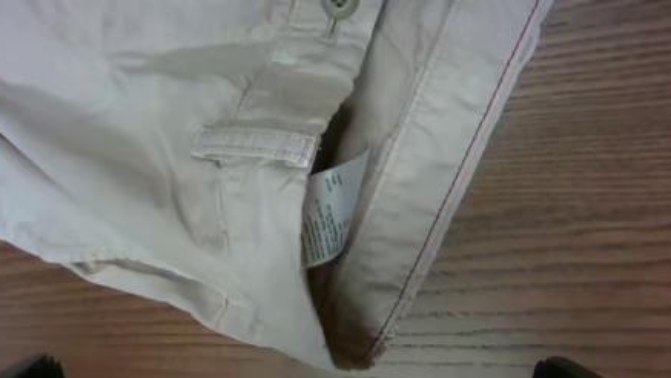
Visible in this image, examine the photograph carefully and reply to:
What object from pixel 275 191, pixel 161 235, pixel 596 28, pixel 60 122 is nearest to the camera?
pixel 275 191

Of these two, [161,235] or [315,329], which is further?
[161,235]

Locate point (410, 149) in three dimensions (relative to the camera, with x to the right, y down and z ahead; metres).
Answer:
(0.035, -0.018, 0.242)

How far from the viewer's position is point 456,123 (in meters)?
0.236

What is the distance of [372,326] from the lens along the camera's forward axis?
0.249 metres

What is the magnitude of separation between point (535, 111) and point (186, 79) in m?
0.172

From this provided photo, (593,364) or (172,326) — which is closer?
(593,364)

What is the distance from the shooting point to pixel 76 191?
0.271 metres

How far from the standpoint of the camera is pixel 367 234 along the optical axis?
0.822ft

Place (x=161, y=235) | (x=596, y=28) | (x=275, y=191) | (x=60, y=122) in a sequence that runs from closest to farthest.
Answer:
(x=275, y=191) < (x=596, y=28) < (x=161, y=235) < (x=60, y=122)

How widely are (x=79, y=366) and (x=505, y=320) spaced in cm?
25.4

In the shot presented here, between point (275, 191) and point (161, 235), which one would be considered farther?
point (161, 235)

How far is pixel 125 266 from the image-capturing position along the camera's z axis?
269 millimetres

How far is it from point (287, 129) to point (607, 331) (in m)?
0.172

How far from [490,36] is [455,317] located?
13.3 cm

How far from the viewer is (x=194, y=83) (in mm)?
260

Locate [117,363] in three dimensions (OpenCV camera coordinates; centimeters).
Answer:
(-13.4, 10.7, 29.2)

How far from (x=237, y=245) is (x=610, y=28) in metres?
0.181

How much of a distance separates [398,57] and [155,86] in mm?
130

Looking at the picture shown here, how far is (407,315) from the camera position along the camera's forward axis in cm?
25.2

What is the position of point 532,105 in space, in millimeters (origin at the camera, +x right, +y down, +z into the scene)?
(87, -37, 230)

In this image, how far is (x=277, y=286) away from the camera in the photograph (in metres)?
0.197

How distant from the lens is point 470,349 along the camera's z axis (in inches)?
9.74
